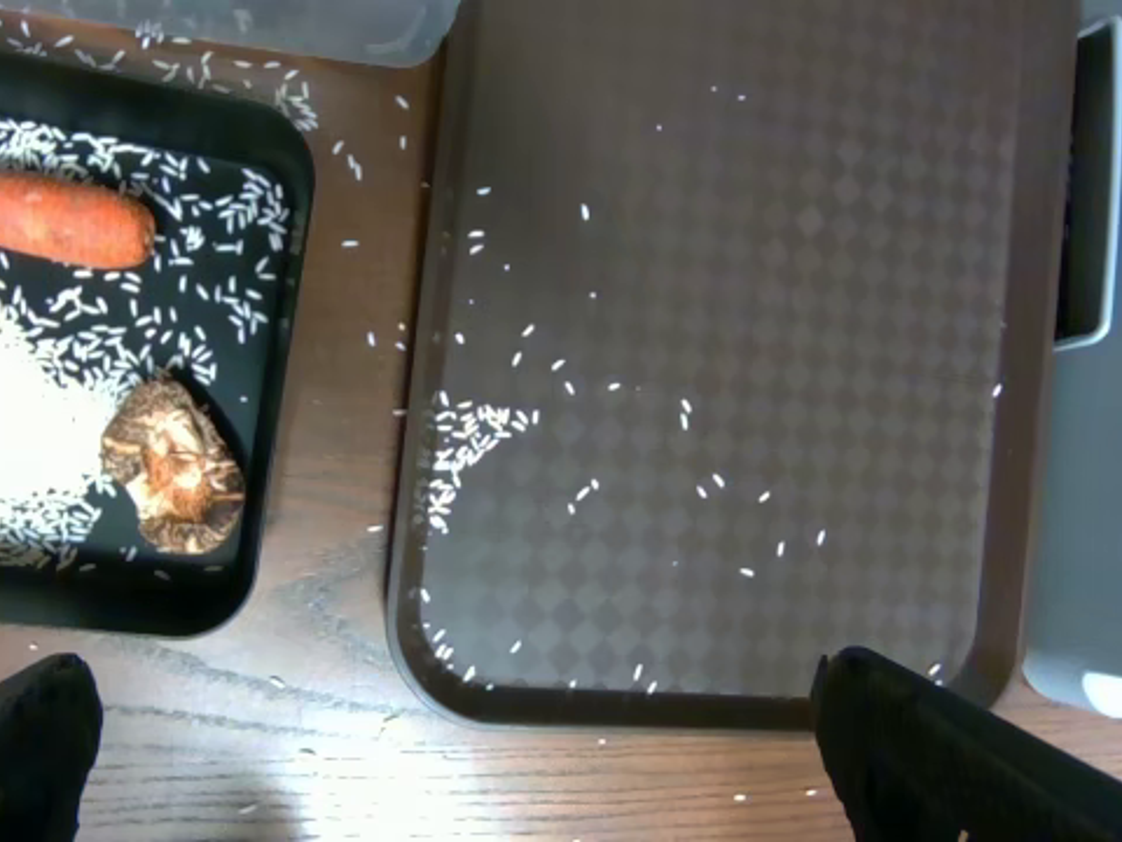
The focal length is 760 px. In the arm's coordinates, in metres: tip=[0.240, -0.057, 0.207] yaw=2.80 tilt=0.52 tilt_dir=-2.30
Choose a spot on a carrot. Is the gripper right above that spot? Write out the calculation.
Carrot: at (71, 223)
Going straight down, the gripper lands at: (342, 519)
Error right in the image: about -0.096 m
Error up in the image: about 0.106 m
Image right, in the arm's axes = (cos(yaw), sin(yaw)) = (cos(2.80), sin(2.80)) = (-0.942, 0.335)
Image up, in the arm's axes = (-sin(yaw), cos(yaw)) = (-0.335, -0.942)
Move = error right * image right + error up * image up = -0.096 * (-0.942, 0.335) + 0.106 * (-0.335, -0.942) = (0.055, -0.132) m
Target = tip + move = (0.240, -0.057) + (0.055, -0.132) = (0.295, -0.189) m
Length of the move = sqrt(0.055^2 + (-0.132)^2) = 0.143 m
Lined up (within 0.02 m)? 0.143 >= 0.02, so no
